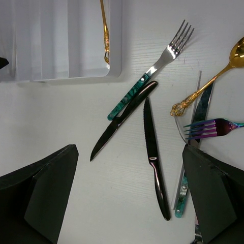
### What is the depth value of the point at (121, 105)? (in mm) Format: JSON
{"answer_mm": 367}

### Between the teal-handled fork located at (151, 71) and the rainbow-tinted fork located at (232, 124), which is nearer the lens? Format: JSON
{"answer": "rainbow-tinted fork"}

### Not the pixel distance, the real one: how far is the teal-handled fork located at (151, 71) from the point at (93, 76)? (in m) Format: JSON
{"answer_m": 0.105}

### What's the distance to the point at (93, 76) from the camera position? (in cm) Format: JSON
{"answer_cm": 36.6}

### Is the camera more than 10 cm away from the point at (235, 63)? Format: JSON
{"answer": true}

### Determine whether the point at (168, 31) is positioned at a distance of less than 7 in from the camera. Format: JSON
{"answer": false}

